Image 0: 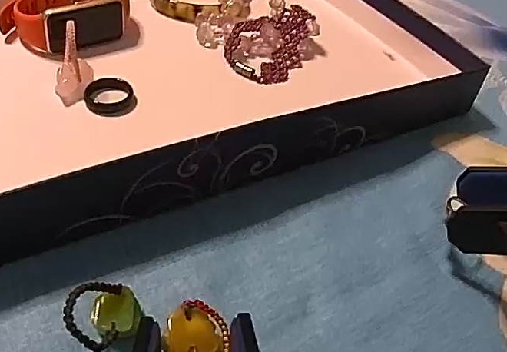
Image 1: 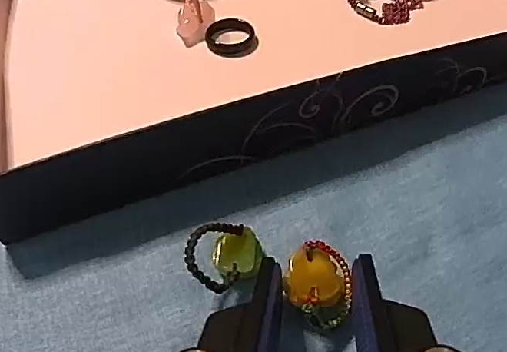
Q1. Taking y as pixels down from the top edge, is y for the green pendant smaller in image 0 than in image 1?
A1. no

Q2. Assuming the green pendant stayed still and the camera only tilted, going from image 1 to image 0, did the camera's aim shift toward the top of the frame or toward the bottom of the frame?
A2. toward the top of the frame

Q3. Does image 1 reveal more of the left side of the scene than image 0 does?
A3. yes

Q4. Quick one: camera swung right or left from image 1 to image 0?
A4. right

